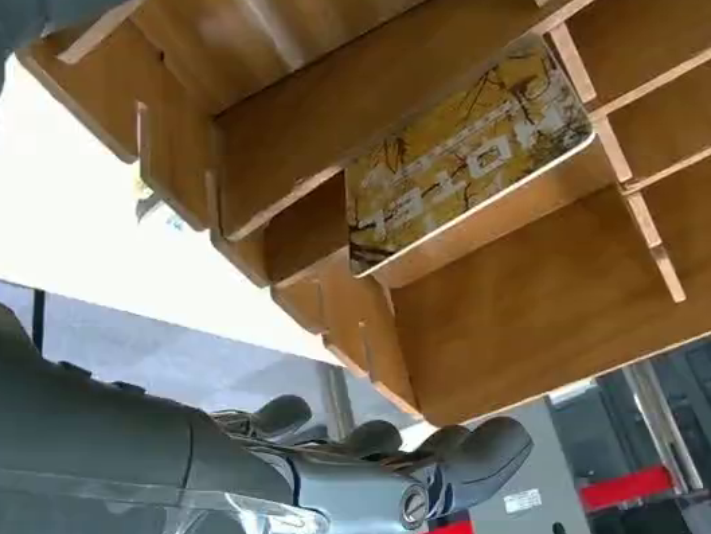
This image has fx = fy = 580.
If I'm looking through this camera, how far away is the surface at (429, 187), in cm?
It's roughly 13.2 centimetres from the lens.

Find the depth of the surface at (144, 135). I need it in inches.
Depth: 6.1 inches.

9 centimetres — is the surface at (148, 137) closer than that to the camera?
nope

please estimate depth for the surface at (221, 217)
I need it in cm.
It's 17.4 centimetres away.

